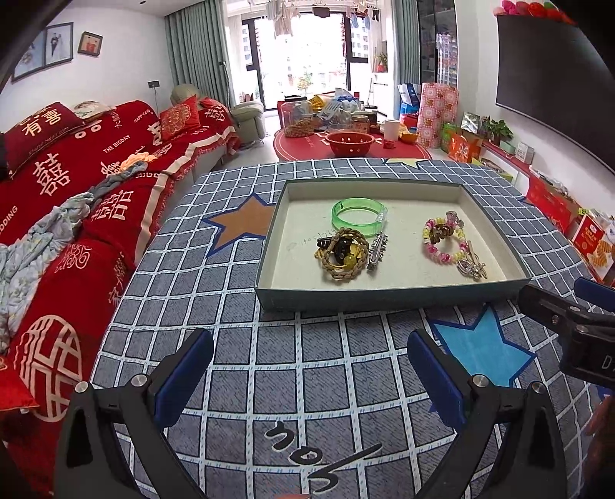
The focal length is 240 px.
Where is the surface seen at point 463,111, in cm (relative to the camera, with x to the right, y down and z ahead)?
(170.6, -168.0, 182.6)

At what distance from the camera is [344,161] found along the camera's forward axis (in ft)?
1.562

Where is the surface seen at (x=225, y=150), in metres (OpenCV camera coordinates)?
(-0.801, -1.067, 1.970)

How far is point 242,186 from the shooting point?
16.60 inches

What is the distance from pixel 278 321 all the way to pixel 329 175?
1.014ft

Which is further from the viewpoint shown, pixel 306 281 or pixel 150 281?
pixel 150 281

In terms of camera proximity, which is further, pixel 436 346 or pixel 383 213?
pixel 383 213

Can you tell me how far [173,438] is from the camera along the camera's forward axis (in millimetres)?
129

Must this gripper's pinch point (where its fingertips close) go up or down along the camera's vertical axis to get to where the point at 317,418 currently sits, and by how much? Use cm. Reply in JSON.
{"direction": "down", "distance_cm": 7.9}

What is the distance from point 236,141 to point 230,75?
135.5 centimetres

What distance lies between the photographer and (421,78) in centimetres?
223.2

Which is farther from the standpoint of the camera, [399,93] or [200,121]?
[399,93]

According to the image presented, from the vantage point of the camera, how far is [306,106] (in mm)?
1134

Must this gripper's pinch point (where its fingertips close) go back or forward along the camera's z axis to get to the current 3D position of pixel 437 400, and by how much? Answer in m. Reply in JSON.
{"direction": "back", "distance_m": 0.061}

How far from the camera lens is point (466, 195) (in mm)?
304

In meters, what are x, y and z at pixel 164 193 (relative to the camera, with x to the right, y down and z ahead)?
(-0.692, -0.329, 0.942)

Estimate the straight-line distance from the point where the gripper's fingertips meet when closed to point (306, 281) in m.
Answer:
0.111

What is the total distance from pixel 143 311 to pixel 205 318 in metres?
0.095

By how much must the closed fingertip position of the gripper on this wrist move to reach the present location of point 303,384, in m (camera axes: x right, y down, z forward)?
(-0.005, 0.060, 0.036)

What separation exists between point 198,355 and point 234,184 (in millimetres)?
413

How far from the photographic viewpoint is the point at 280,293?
0.638 feet

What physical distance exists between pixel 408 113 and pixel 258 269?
3205 mm

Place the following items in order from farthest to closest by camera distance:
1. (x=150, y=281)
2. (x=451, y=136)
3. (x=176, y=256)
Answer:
(x=451, y=136) → (x=176, y=256) → (x=150, y=281)

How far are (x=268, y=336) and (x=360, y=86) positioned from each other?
4965 mm

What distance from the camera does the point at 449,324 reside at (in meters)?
0.190

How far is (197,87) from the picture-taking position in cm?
227.3

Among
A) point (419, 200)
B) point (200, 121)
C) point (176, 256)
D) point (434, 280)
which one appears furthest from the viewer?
point (200, 121)
